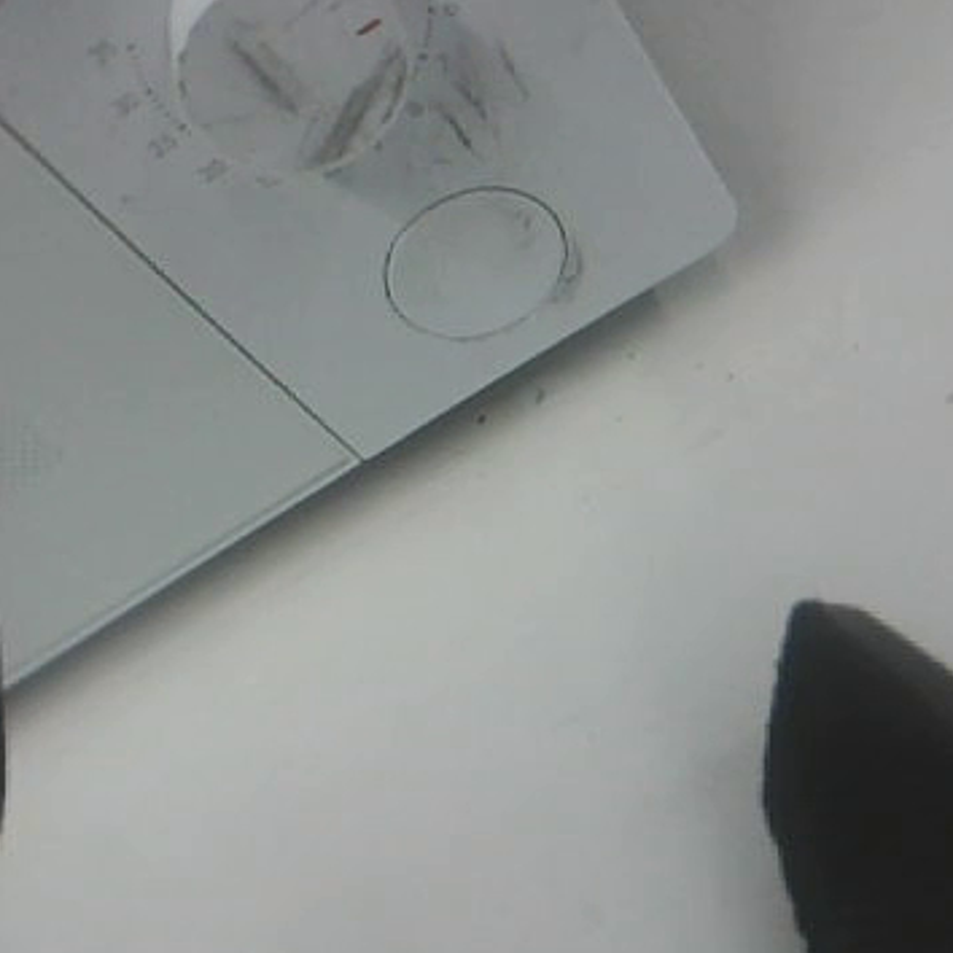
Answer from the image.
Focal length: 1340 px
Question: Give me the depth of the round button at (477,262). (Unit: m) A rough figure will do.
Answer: 0.26 m

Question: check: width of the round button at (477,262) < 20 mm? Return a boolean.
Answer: false

